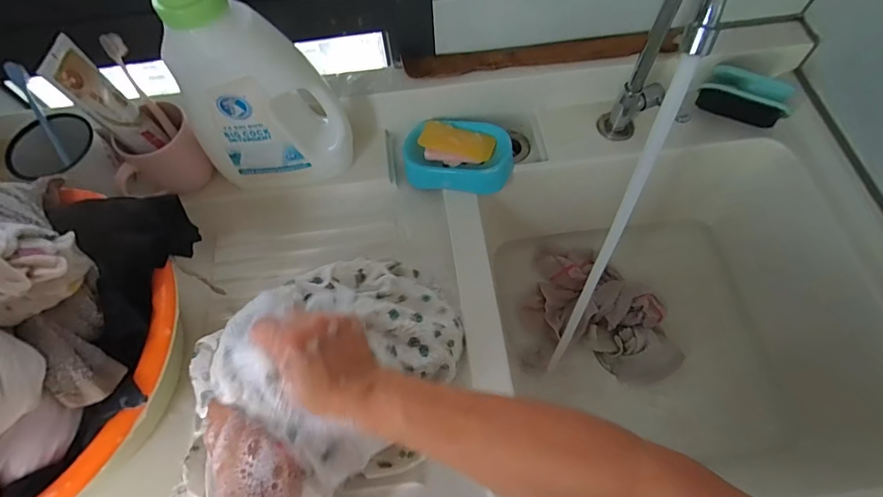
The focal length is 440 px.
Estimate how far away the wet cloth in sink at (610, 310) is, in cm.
66.6
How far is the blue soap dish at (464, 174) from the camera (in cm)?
59.4
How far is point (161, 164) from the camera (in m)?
0.50
